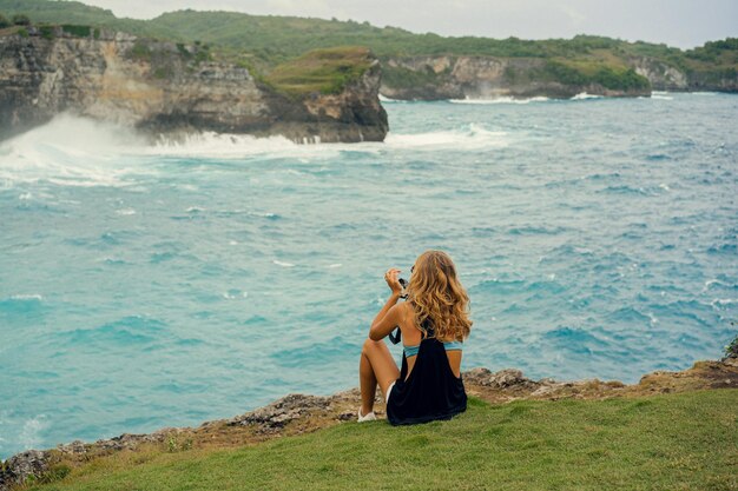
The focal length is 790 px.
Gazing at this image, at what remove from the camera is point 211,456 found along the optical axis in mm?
10125

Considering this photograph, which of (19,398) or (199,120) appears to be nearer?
(19,398)

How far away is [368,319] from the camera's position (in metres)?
25.4

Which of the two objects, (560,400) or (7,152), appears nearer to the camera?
(560,400)

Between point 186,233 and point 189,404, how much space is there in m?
17.5

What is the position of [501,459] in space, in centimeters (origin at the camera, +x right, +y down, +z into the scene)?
(138, 224, 825)

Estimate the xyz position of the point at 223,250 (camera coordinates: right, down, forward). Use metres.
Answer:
(-6.19, 0.20, 33.59)

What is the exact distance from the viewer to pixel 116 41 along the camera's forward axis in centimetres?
5691

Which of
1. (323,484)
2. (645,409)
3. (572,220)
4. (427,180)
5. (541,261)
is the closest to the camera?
(323,484)

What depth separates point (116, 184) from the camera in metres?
46.2

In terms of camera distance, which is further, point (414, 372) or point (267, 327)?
point (267, 327)

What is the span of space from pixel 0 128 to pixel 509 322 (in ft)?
138

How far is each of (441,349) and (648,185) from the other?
4225cm

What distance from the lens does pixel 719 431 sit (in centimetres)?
853

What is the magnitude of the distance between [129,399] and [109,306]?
7.07 metres

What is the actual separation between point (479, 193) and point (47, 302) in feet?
87.2

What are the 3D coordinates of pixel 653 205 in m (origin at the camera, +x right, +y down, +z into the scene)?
(15.09, -2.12, 41.88)

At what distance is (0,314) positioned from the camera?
24953 millimetres

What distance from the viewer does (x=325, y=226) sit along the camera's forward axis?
1483 inches

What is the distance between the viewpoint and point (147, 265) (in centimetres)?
3102

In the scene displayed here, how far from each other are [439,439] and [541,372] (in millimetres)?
13030

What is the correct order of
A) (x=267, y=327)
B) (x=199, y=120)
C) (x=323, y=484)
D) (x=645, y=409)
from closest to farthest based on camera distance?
(x=323, y=484), (x=645, y=409), (x=267, y=327), (x=199, y=120)

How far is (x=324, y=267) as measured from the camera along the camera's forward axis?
3083 centimetres
